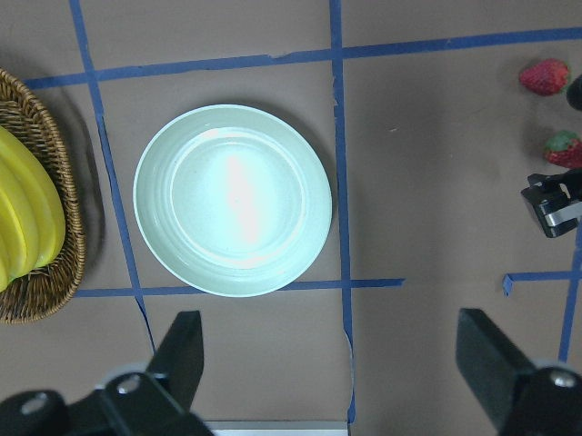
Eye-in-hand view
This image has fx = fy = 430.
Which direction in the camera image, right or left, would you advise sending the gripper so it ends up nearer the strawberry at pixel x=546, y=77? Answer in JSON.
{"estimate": "right"}
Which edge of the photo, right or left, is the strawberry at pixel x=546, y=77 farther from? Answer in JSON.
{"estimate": "left"}
